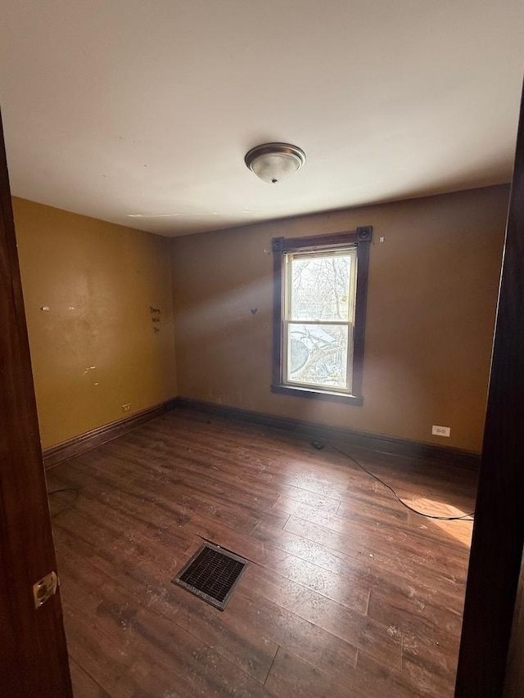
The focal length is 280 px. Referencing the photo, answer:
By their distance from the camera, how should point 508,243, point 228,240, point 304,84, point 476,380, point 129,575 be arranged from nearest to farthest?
point 508,243 → point 304,84 → point 129,575 → point 476,380 → point 228,240

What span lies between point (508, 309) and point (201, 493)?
235 centimetres

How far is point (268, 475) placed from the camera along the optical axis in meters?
2.51

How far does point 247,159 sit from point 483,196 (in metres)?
1.96

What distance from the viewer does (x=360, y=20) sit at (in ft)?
3.06

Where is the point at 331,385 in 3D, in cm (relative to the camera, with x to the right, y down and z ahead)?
(77, 40, 313)

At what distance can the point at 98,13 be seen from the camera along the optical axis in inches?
35.4

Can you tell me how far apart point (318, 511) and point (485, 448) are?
1874 millimetres

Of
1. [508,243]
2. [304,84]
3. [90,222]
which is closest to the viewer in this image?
[508,243]

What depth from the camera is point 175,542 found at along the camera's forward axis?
1.79 metres

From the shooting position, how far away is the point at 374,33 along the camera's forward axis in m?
0.98

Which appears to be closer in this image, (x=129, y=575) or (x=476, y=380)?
(x=129, y=575)

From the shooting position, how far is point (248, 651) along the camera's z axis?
1230mm

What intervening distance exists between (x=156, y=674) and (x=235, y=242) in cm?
349

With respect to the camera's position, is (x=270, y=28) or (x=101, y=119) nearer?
(x=270, y=28)

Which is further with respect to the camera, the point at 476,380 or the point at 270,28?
the point at 476,380

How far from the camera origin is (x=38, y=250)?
8.29 ft

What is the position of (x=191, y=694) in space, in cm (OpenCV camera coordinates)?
(-28, 134, 110)

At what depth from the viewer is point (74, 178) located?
203 cm

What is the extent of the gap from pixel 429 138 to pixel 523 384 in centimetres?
176

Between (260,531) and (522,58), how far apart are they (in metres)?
2.64

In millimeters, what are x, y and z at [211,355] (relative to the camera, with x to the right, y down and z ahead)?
(-679, 88, 3812)

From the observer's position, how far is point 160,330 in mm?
3891
